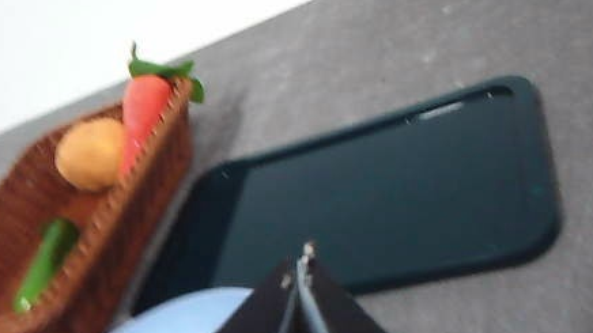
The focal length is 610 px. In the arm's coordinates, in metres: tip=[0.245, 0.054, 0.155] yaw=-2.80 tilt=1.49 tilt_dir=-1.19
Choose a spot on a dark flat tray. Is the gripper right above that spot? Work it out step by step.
Dark flat tray: pixel (376, 197)
Going straight down, the gripper lands: below the picture
Offset right in the picture ≈ 0.000 m
Offset up in the picture ≈ 0.218 m
Picture right, in the arm's axes = (cos(yaw), sin(yaw)) = (cos(-2.80), sin(-2.80)) = (-0.942, -0.335)
Picture up, in the arm's axes = (-sin(yaw), cos(yaw)) = (0.335, -0.942)
Move = offset right × picture right + offset up × picture up = 0.000 × (-0.942, -0.335) + 0.218 × (0.335, -0.942) = (0.073, -0.205) m
Target = tip + move = (0.245, 0.054) + (0.073, -0.205) = (0.318, -0.151) m
Length of the move = √(0.073² + (-0.205)²) = 0.218 m
Lined up (within 0.02 m)? 0.218 ≥ 0.02, so no
